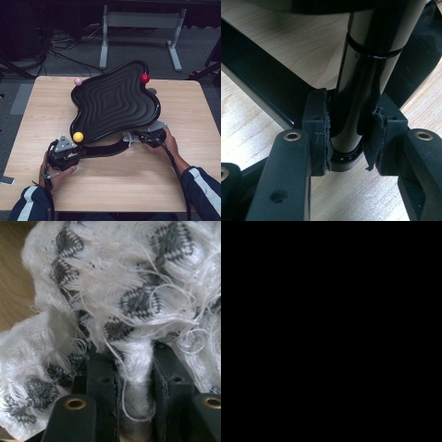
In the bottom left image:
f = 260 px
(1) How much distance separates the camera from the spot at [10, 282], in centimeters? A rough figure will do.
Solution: It's roughly 16 centimeters from the lens.
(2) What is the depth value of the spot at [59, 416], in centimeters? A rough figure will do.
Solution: Close to 6 centimeters.
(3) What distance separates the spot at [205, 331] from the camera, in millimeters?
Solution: Roughly 93 millimeters.
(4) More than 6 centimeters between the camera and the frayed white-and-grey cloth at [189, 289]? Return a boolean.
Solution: true
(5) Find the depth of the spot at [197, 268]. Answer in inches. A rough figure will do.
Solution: 3 inches from the camera.
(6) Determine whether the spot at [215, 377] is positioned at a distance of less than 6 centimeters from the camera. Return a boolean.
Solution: false
